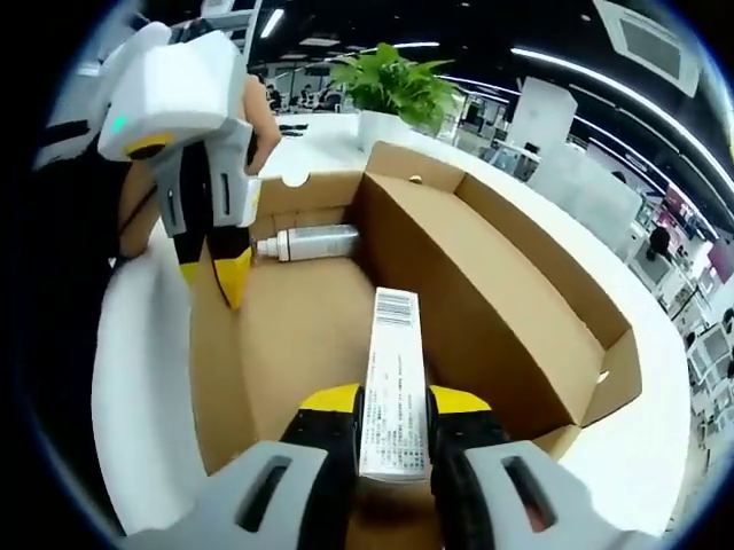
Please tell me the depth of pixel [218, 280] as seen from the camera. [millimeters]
Approx. 151mm
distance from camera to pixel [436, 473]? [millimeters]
Approx. 65mm
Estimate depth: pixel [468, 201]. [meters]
Approx. 0.307m
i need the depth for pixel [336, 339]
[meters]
Approx. 0.192m
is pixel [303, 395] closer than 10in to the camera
Yes
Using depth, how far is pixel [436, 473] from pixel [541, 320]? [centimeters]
Approx. 13.6cm
